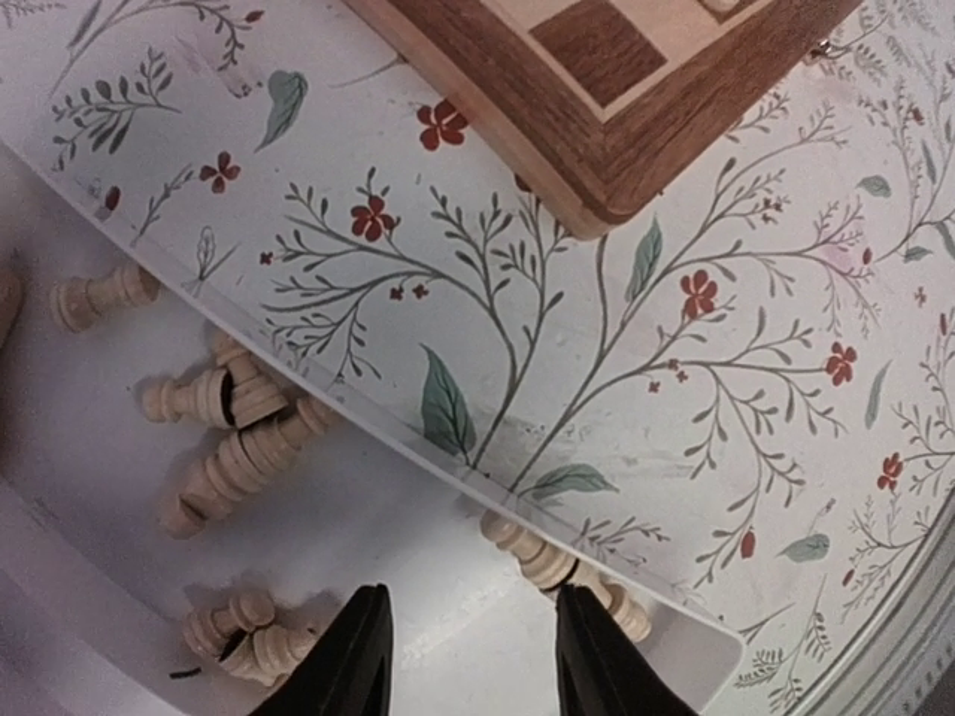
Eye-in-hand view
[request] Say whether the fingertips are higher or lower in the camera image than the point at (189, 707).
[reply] higher
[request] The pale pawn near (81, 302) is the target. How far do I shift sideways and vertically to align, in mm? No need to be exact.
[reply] 115 millimeters left, then 49 millimeters up
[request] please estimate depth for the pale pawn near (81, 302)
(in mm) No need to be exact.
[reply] 118 millimeters
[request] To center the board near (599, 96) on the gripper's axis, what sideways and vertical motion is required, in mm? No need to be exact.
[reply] 33 millimeters right, then 96 millimeters up
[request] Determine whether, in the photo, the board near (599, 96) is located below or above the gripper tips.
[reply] above
